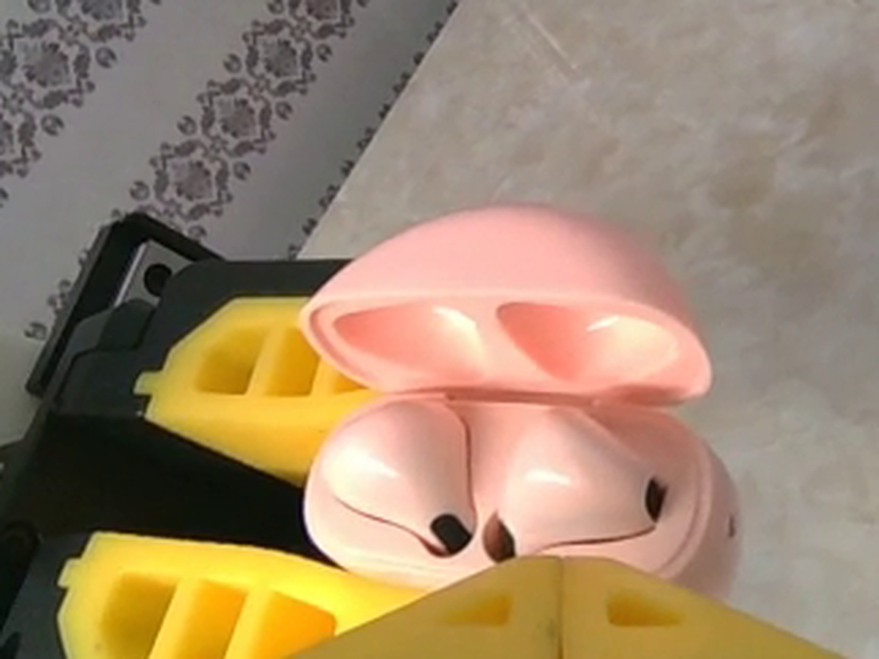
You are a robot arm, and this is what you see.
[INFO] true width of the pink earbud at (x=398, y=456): 16 millimeters
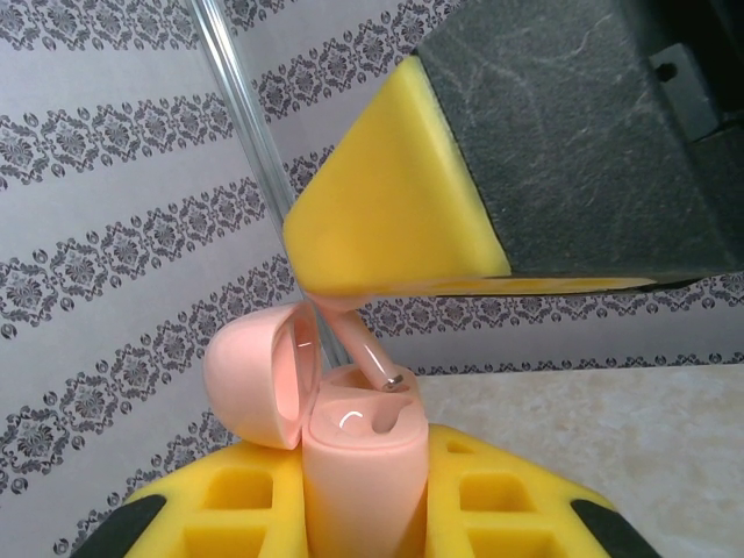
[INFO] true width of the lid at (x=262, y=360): 22 millimeters
